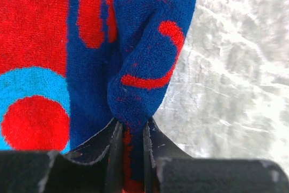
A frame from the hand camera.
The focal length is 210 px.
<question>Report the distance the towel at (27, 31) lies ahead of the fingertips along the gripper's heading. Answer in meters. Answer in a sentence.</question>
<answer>Along the tool axis, the towel at (27, 31) sits beyond the tool tip by 0.024 m.</answer>
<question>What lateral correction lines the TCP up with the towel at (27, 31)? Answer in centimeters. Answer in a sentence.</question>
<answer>To line the gripper up with the towel at (27, 31), it needs to move 6.4 cm to the left.</answer>
